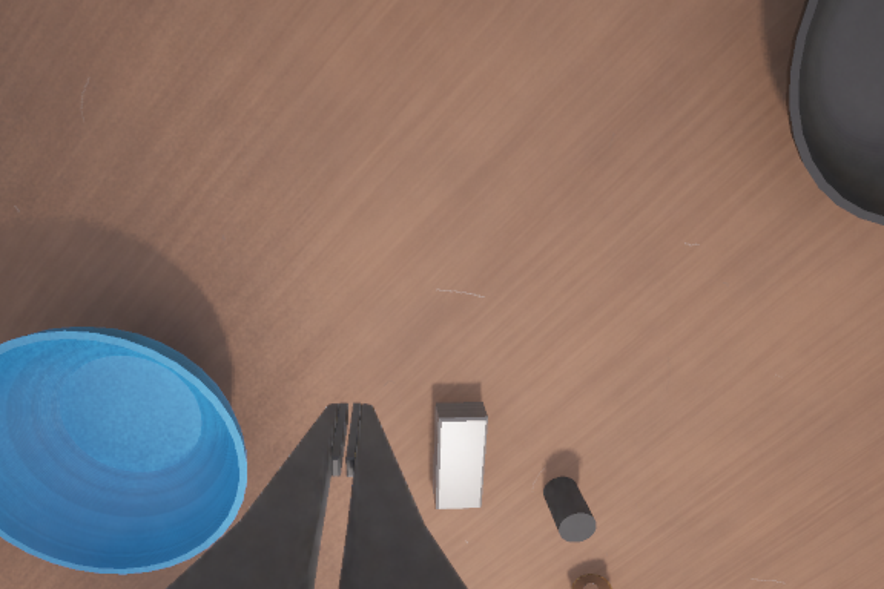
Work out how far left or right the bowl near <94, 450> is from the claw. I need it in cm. left: 12.8
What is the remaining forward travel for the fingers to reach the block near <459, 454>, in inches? 3.8
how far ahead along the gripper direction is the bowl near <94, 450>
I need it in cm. 9.8
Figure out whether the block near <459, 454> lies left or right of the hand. right
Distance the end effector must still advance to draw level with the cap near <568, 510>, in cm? 9.0
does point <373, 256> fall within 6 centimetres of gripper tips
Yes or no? No.
